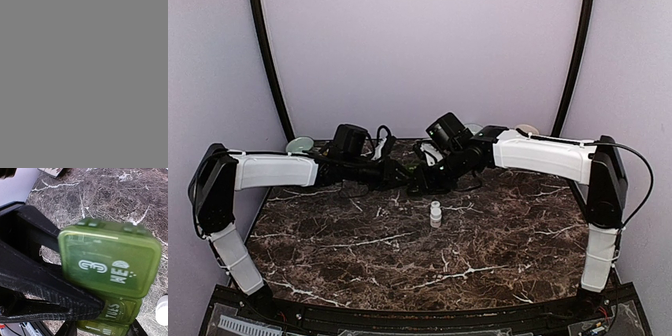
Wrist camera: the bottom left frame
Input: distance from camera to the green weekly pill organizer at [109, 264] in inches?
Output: 1.9 inches
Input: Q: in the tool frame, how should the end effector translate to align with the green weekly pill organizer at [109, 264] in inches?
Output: 0.1 inches to the right, 2.5 inches up
